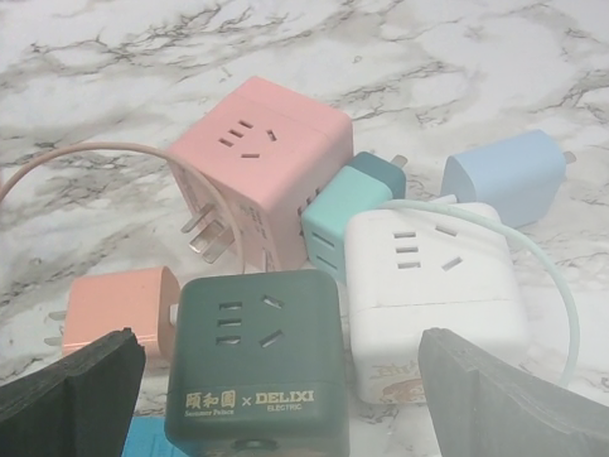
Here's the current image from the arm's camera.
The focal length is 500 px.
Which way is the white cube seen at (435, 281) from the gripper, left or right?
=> Right for the white cube seen at (435, 281).
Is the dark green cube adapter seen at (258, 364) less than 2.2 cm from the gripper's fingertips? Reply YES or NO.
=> YES.
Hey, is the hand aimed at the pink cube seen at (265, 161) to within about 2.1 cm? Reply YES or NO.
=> YES.
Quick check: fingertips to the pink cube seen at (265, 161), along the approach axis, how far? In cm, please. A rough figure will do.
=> 8 cm forward.
